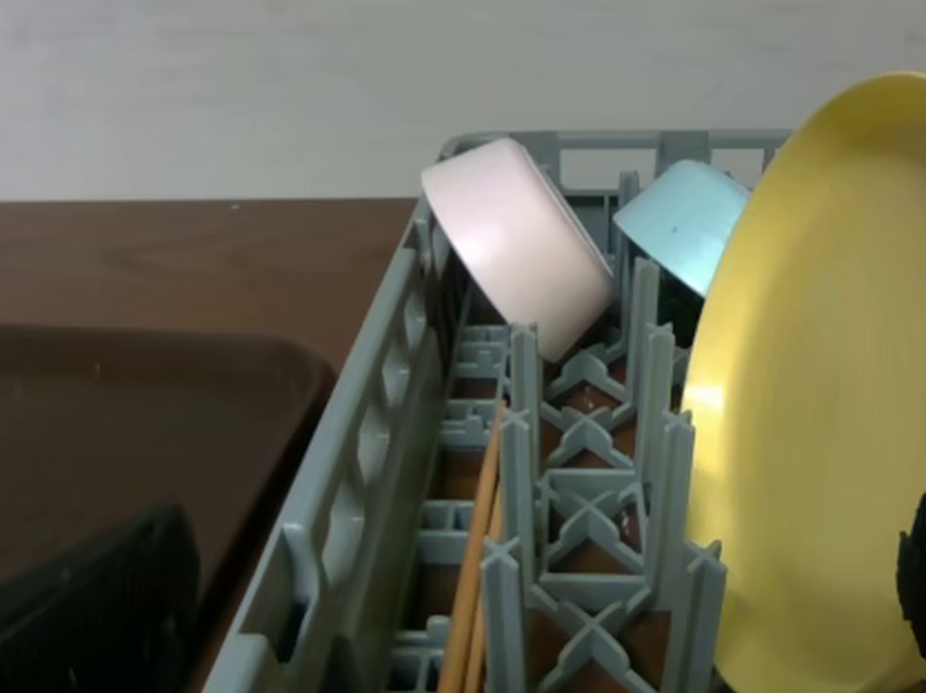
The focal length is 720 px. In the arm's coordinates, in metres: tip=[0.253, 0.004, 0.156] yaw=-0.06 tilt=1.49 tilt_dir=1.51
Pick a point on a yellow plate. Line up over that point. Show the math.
Yellow plate: pixel (878, 389)
Spot straight below the gripper: below the image
Gap right in the image ≈ 0.101 m
Gap up in the image ≈ 0.113 m
Image right, in the arm's axes = (cos(yaw), sin(yaw)) = (cos(-0.06), sin(-0.06)) = (0.998, -0.060)
Image up, in the arm's axes = (-sin(yaw), cos(yaw)) = (0.060, 0.998)
Move = gap right × image right + gap up × image up = 0.101 × (0.998, -0.060) + 0.113 × (0.060, 0.998) = (0.108, 0.107) m
Target = tip + move = (0.253, 0.004) + (0.108, 0.107) = (0.361, 0.111) m
Length of the move = √(0.108² + 0.107²) = 0.152 m
Already lined up (within 0.02 m)? 0.152 ≥ 0.02, so no
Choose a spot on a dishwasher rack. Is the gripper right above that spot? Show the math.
Dishwasher rack: pixel (367, 480)
Spot straight below the gripper: below the image
Gap right in the image ≈ -0.062 m
Gap up in the image ≈ 0.115 m
Image right, in the arm's axes = (cos(yaw), sin(yaw)) = (cos(-0.06), sin(-0.06)) = (0.998, -0.060)
Image up, in the arm's axes = (-sin(yaw), cos(yaw)) = (0.060, 0.998)
Move = gap right × image right + gap up × image up = -0.062 × (0.998, -0.060) + 0.115 × (0.060, 0.998) = (-0.055, 0.118) m
Target = tip + move = (0.253, 0.004) + (-0.055, 0.118) = (0.198, 0.122) m
Length of the move = √((-0.055)² + 0.118²) = 0.130 m
Lined up (within 0.02 m)? 0.130 ≥ 0.02, so no
